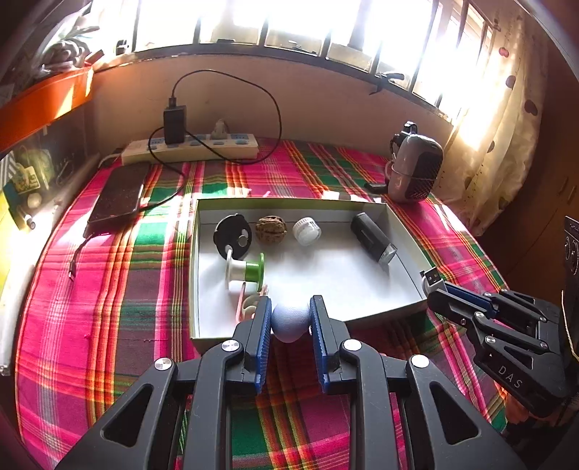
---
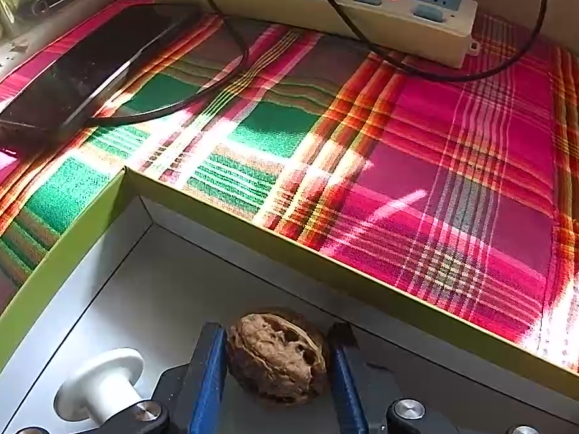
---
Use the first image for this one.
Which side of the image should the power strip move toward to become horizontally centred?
Right.
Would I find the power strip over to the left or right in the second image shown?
Right.
